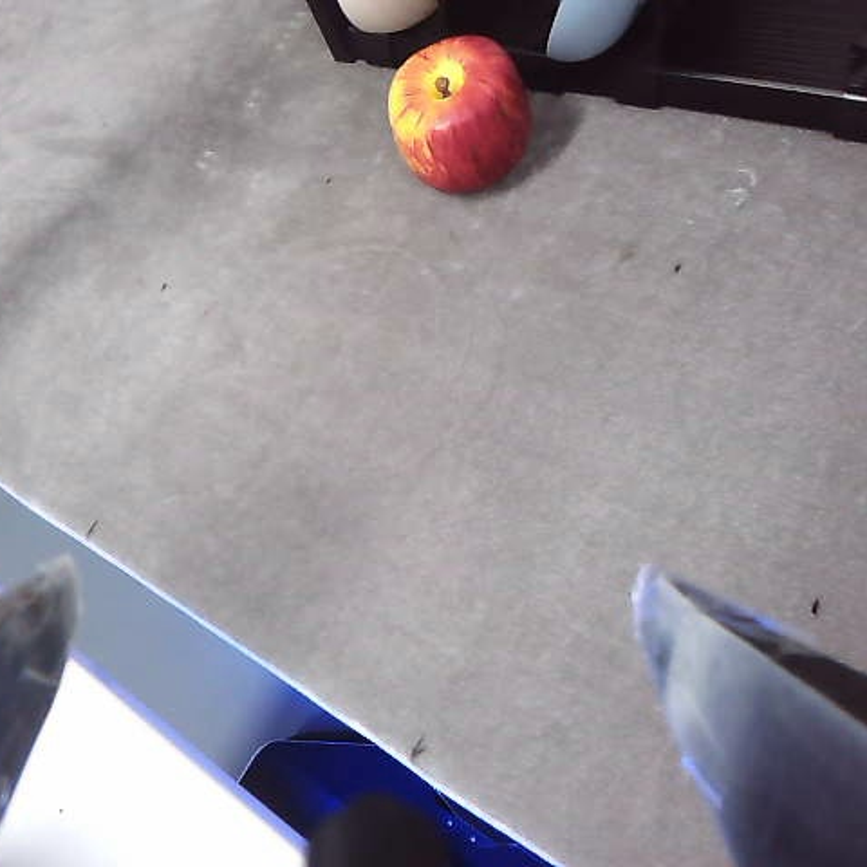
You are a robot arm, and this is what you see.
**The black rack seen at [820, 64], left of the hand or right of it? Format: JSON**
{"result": "right"}

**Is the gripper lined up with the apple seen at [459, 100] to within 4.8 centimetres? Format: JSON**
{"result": false}

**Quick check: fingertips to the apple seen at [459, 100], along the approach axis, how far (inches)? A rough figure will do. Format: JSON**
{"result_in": 12}

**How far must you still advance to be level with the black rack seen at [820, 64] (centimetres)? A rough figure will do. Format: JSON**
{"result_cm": 31}

